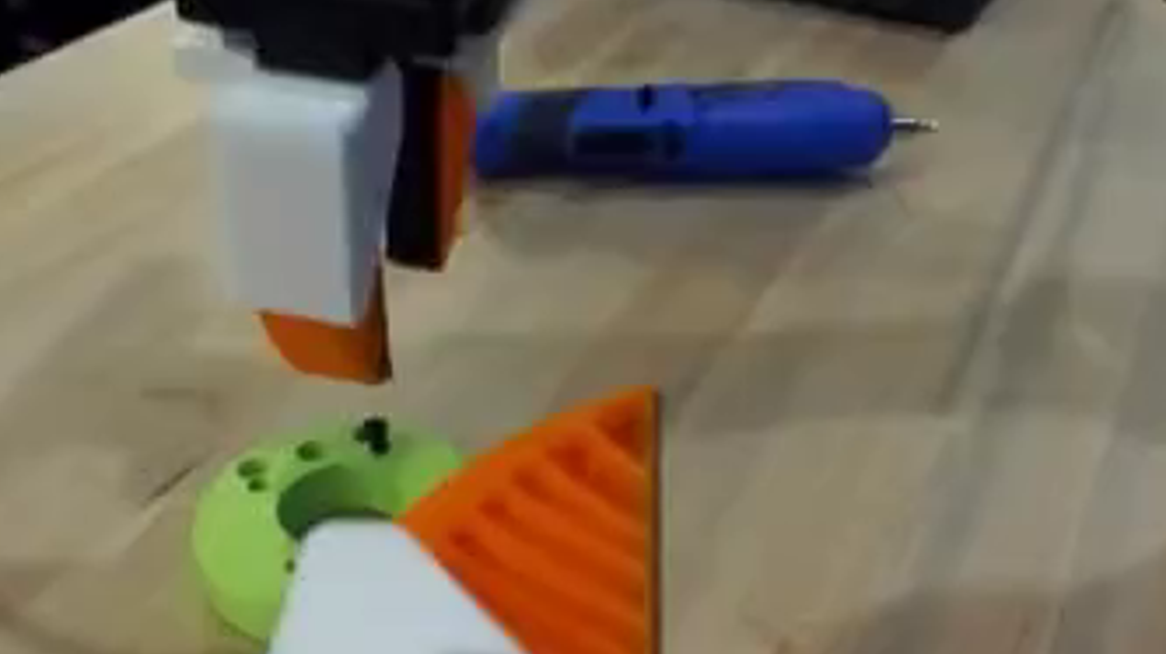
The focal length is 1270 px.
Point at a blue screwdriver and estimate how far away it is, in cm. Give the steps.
Pixel: (670, 131)
Edge pixels: (705, 85), (705, 180)
Span in the image = 180 - 85 = 95 px
Real span ≈ 4.4 cm
Distance from the camera = focal length · real span / span in the image = 1270 · 4.4 / 95 = 58.8 cm
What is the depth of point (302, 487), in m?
0.405
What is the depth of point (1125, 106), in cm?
70.2
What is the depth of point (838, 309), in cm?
52.9
